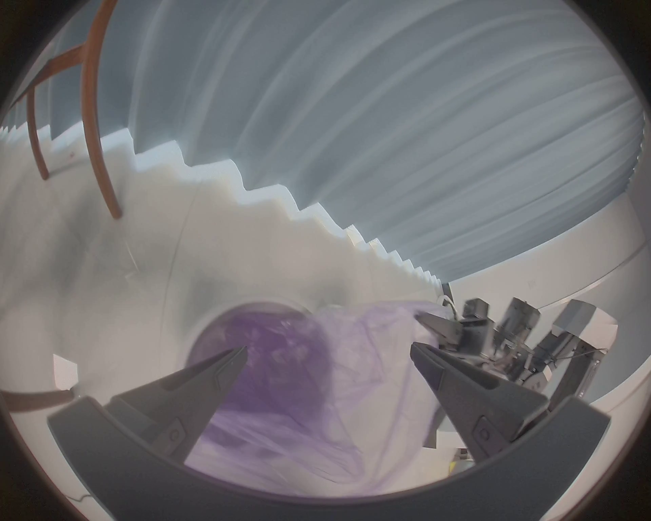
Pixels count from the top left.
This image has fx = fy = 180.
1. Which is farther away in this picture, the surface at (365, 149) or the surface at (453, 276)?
surface at (453, 276)
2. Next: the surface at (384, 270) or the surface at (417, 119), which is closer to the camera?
surface at (417, 119)
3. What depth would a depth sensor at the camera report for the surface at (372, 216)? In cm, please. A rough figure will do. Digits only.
78
